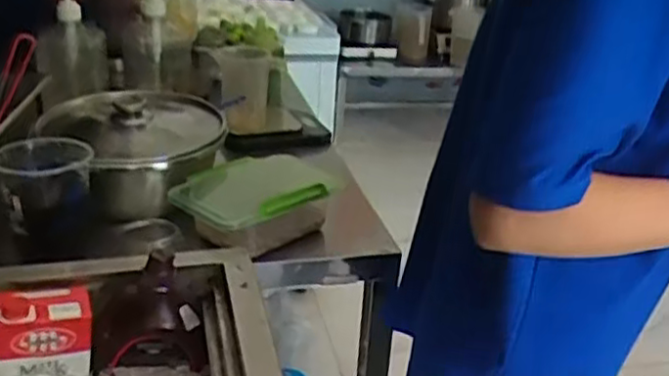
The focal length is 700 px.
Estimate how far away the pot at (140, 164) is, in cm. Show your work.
Endpoints: (32, 133), (226, 133)
Actual span ~ 28.8 cm
Span in pixels = 226 - 32 = 194 px
Depth = focal length * actual span / span in pixels = 700 * 28.8 / 194 = 103.9 cm
